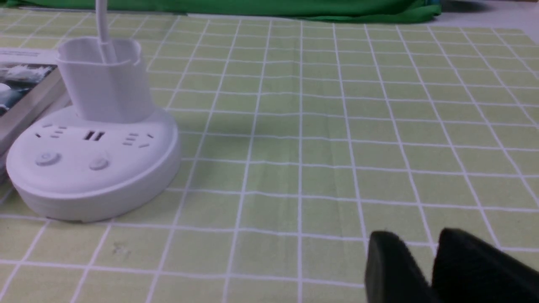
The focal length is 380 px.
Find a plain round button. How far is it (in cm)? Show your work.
Pixel: (47, 158)
Edge pixels: (36, 158), (59, 158)
Span in the image = 59 - 36 = 23 px
Actual span ~ 1.7 cm
Distance from the camera = focal length * actual span / span in the image = 380 * 1.7 / 23 = 28.1 cm
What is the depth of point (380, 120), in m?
0.405
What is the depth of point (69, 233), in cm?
28.5
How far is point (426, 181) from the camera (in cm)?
33.6
